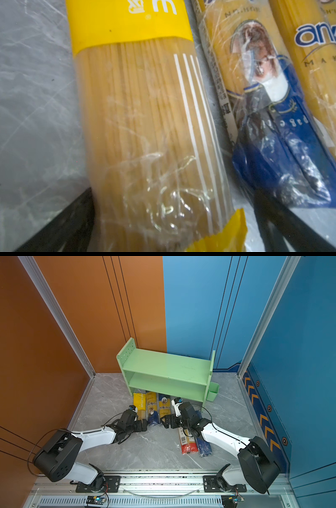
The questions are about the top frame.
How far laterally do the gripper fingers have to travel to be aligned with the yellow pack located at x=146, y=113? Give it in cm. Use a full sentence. The off-center distance of the yellow pack located at x=146, y=113 from the gripper centerline is 1.5 centimetres to the left.
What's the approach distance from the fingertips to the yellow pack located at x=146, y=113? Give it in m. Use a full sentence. The axial distance from the jaws to the yellow pack located at x=146, y=113 is 0.012 metres.
